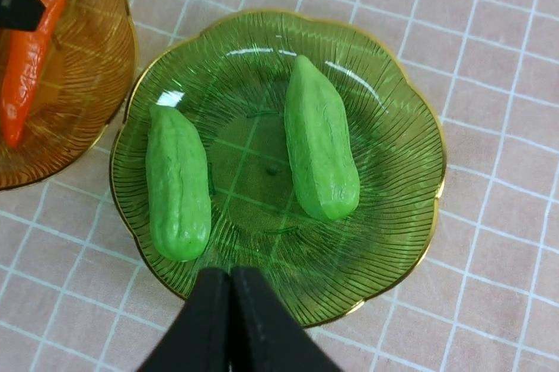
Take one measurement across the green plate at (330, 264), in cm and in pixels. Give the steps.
Physical size ≈ 24.8 cm
Edges: (122, 127), (438, 201)
Apparent size = √((438 - 122)² + (201 - 127)²) = 325 px
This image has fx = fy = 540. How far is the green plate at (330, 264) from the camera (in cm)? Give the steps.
Depth = focal length · physical size / apparent size = 540 · 24.8 / 325 = 41.2 cm
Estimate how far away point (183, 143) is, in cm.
41.0
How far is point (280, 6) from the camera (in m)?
0.48
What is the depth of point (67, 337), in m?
0.42
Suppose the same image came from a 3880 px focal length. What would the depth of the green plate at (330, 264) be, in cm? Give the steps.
Depth = focal length · physical size / apparent size = 3880 · 24.8 / 325 = 296.1 cm
